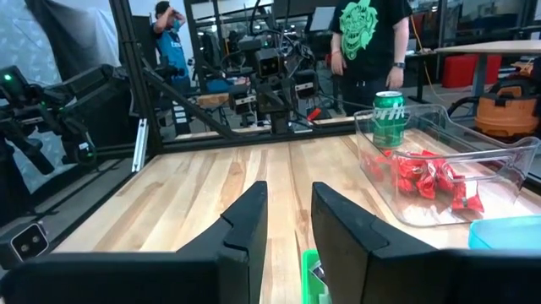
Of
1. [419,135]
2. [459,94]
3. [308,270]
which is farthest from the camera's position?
[459,94]

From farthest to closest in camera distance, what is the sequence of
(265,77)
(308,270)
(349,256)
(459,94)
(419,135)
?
(459,94) → (419,135) → (265,77) → (308,270) → (349,256)

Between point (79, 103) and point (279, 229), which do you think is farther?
point (79, 103)

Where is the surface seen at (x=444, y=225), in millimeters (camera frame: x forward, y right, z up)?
(361, 230, -100)

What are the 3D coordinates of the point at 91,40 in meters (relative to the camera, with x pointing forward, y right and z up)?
(3.000, -1.954, 1.201)

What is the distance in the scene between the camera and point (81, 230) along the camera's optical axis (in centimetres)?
45.0

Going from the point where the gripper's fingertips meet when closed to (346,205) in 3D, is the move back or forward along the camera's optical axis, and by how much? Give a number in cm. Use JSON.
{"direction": "back", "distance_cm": 2.6}

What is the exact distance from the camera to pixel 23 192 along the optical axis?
2.450 meters

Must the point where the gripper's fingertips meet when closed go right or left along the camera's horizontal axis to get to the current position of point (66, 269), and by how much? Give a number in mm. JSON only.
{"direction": "left", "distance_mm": 36}

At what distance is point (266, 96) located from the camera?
0.570 metres

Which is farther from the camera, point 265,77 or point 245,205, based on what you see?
point 265,77

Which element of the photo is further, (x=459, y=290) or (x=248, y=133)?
(x=248, y=133)

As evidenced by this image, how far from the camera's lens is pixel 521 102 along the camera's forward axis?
246.9cm

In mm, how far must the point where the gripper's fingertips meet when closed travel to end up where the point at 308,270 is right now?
167

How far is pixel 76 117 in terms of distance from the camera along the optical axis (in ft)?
2.573

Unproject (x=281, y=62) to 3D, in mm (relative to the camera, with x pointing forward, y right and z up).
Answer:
(579, 25, 185)

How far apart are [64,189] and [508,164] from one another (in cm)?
354.1

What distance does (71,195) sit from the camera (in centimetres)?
270.8

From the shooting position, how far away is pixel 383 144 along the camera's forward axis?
2.026 feet

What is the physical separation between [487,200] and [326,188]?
15.13 inches

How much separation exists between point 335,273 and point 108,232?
0.459m

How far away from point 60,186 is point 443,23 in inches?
219.56

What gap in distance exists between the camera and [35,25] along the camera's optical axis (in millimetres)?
2490

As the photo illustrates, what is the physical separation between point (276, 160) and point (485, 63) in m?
3.519

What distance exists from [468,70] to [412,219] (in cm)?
500.0

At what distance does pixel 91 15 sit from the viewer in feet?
9.817

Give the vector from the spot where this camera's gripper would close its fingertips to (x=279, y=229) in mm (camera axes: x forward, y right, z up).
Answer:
(287, 3, -94)
